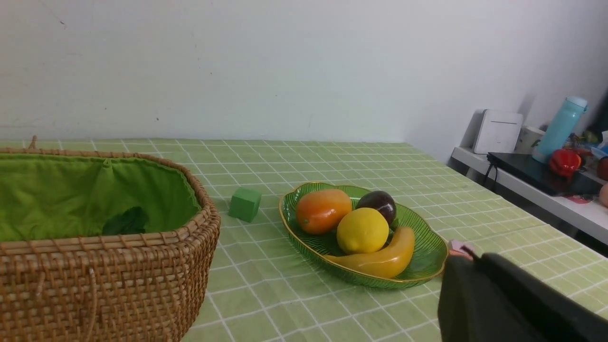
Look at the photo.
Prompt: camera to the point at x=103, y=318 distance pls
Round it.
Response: 32 cm

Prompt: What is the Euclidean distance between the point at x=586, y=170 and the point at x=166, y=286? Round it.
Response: 135 cm

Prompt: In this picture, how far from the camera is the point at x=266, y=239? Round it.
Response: 56 cm

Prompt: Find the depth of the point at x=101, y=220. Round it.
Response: 44 cm

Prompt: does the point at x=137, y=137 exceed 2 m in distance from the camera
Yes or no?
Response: no

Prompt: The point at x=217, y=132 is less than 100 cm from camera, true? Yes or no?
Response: yes

